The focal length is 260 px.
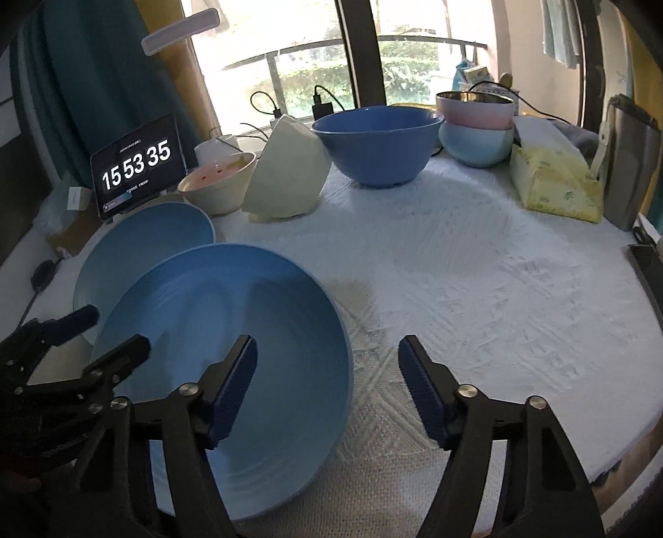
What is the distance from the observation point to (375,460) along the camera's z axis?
10.7cm

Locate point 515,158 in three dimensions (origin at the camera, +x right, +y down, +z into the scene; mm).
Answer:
(232, -139, 246)

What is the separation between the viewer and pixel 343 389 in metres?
0.121

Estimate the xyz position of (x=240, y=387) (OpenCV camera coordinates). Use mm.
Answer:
(-35, 46, 89)

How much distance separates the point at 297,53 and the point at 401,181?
1.858 meters

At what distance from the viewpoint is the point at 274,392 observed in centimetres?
14.2

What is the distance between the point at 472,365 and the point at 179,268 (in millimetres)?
226

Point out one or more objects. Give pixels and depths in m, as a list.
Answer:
- tablet [138,167]: 0.418 m

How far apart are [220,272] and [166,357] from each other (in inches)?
3.25

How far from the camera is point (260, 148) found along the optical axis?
0.511m

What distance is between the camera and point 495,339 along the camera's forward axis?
0.466ft

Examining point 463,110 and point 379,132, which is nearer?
point 379,132

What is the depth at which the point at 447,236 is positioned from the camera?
22.2 centimetres

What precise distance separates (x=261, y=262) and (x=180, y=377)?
4.22 inches

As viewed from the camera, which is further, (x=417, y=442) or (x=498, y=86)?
(x=498, y=86)

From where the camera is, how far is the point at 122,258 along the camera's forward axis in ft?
0.799

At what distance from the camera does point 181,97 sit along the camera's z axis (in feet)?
1.269

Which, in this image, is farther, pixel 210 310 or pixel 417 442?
pixel 210 310
